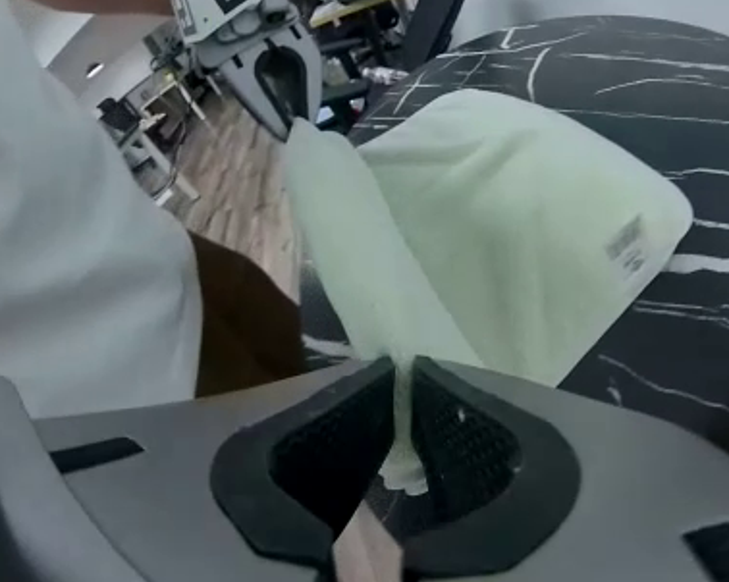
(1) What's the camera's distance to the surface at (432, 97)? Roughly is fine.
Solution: Roughly 0.33 meters
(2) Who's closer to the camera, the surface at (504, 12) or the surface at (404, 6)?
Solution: The surface at (504, 12)
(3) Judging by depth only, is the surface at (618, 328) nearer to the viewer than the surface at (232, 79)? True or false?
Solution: True
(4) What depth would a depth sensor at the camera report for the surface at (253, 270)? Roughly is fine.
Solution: Roughly 0.40 meters
